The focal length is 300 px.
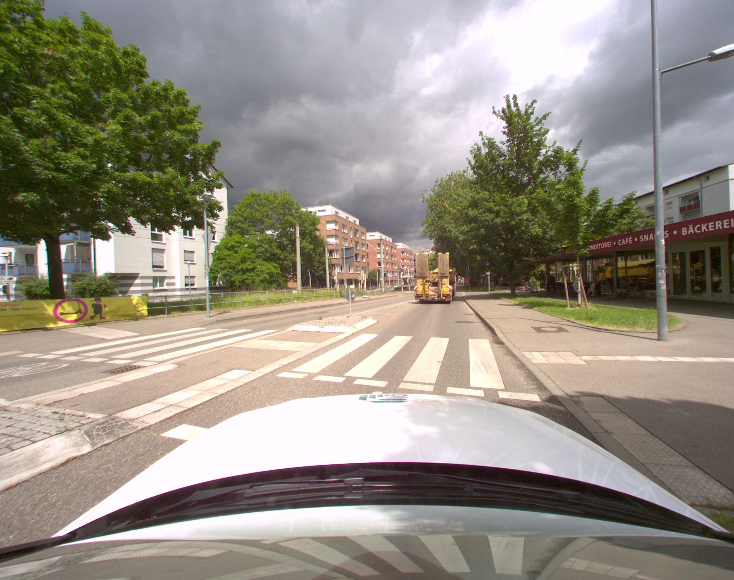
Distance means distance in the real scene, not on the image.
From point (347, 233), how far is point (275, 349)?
190ft

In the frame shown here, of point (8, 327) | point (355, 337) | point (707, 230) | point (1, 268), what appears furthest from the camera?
point (1, 268)

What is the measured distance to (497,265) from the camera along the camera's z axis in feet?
74.4

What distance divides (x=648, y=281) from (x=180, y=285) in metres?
39.9

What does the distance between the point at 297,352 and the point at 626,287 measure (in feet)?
71.3

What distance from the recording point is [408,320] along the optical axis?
12.0m

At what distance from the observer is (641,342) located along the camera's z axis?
6374 millimetres

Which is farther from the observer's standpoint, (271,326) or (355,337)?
(271,326)

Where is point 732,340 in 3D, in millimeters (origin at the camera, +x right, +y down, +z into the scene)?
(7806, 1072, 6109)

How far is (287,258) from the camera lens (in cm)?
3739

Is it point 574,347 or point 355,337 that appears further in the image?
point 355,337

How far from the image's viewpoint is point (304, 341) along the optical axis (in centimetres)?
793

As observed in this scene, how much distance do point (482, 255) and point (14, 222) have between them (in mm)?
23737

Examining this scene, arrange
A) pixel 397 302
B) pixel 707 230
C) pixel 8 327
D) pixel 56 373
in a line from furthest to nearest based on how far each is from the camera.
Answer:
1. pixel 397 302
2. pixel 707 230
3. pixel 8 327
4. pixel 56 373

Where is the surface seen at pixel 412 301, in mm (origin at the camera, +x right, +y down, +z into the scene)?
(3523, 897, 23185)

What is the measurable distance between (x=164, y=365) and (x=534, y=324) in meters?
9.64

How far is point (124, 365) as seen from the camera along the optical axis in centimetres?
638

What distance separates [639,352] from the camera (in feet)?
18.5

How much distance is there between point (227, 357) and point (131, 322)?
8.30m

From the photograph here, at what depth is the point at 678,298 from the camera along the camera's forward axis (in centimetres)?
1481

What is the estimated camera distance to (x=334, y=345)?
24.6 feet

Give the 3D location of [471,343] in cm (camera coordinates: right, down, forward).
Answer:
(261, 131, 743)
